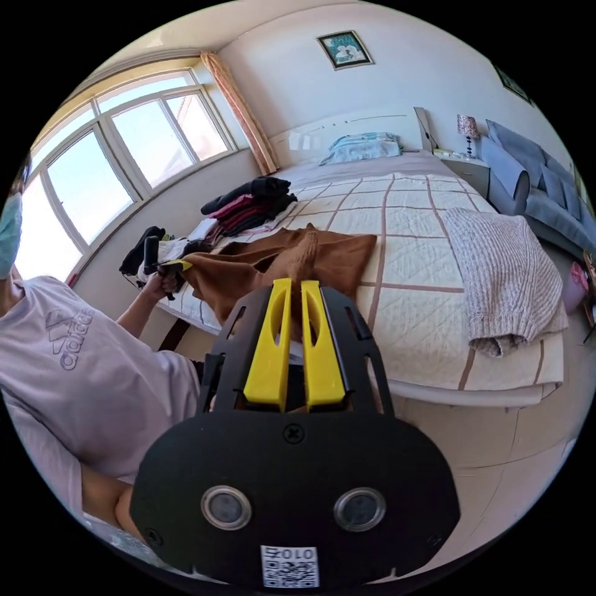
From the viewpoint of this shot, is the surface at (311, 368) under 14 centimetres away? yes
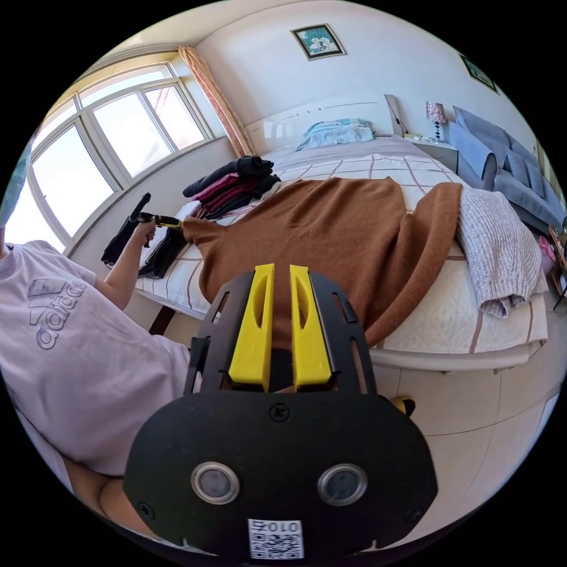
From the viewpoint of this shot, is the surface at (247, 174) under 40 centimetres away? no
